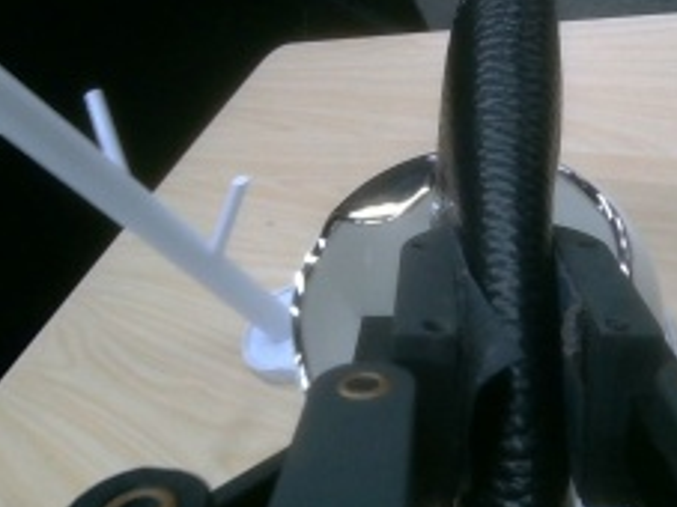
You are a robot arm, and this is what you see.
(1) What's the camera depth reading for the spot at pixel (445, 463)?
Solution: 7.9 cm.
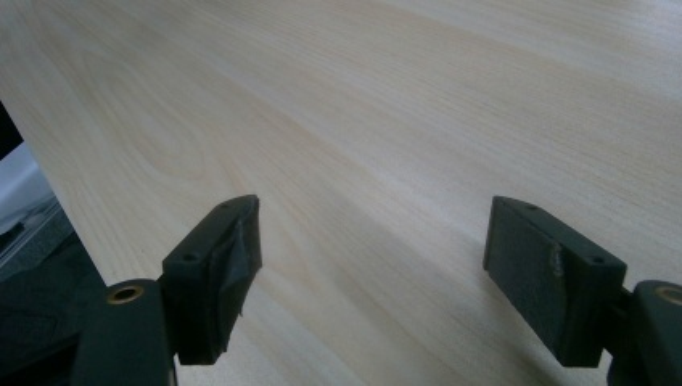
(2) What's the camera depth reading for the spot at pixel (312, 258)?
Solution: 13.7 cm.
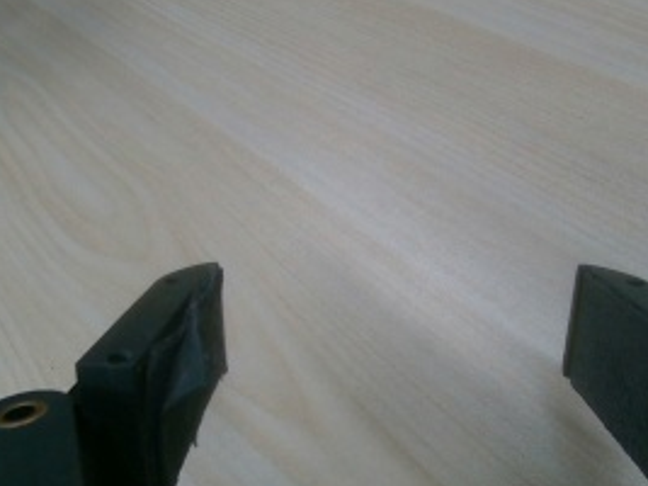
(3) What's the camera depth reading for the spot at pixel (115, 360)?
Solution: 6.8 cm.
